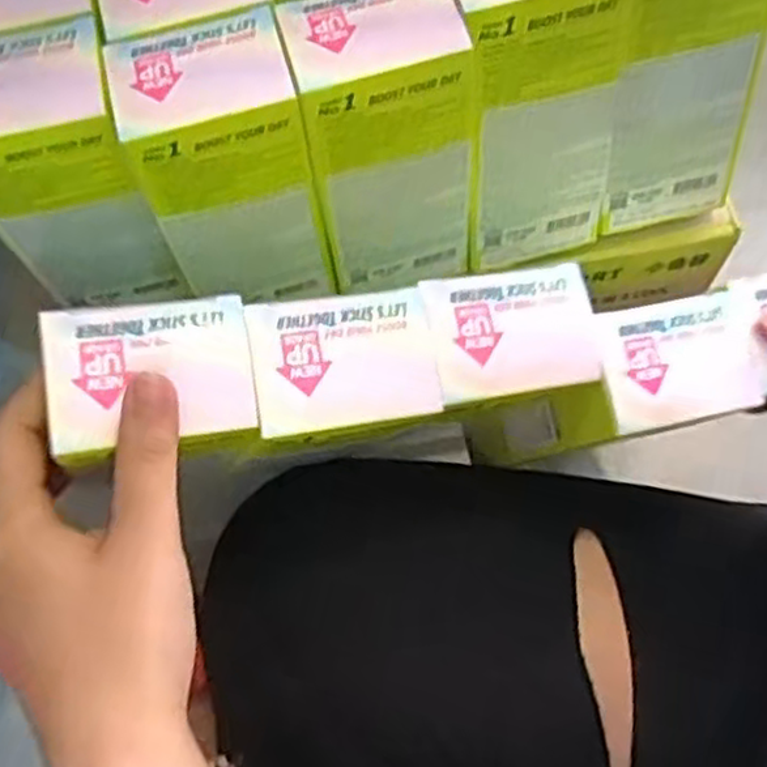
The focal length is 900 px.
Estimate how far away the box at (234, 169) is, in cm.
41.7
